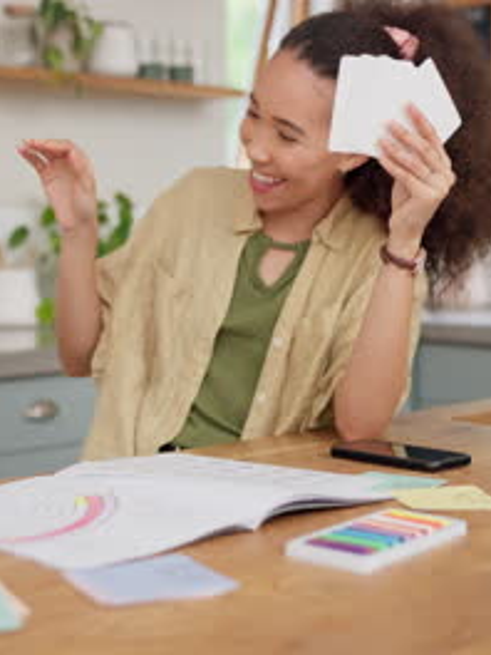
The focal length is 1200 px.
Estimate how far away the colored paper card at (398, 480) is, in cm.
132.0
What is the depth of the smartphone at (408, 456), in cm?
146.1
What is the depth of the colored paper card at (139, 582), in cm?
93.1
